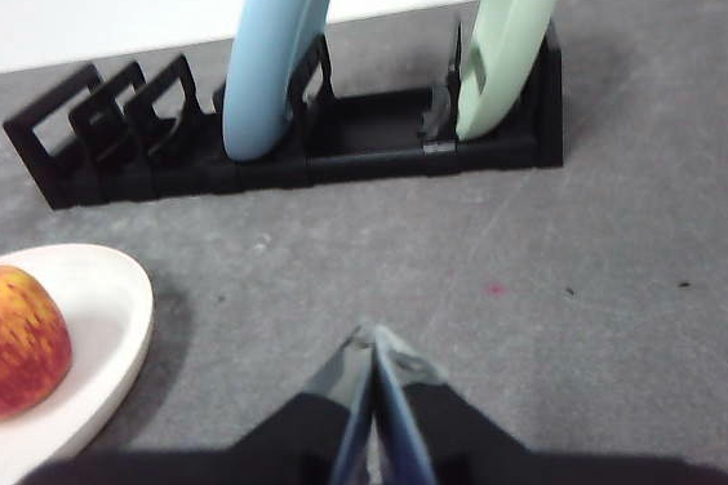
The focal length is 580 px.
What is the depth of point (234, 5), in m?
0.745
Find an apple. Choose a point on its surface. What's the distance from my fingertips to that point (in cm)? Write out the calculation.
Where the fingertips would meet: pixel (375, 338), depth ≈ 13.4 cm
Apple: pixel (4, 342), depth ≈ 26.5 cm
Ahead = object depth − fingertip depth = 26.5 − 13.4 = 13.1 cm
Right of the fingertips ≈ -16.8 cm
Down from the fingertips ≈ 2.7 cm
Total distance = √(ahead² + right² + down²) = √(13.1² + (-16.8)² + 2.7²) = 21.5 cm
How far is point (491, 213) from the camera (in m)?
0.358
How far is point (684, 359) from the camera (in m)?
0.249
